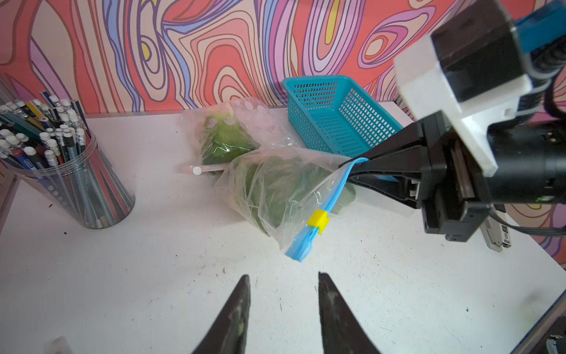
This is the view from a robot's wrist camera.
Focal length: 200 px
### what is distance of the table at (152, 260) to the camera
323 mm, roughly.

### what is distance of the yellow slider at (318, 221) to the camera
168 mm, roughly.

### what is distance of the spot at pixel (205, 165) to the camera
385 mm, roughly.

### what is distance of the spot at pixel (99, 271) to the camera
300 mm, roughly.

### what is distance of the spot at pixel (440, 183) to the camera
159 mm, roughly.

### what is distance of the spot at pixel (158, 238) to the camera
344 mm, roughly.

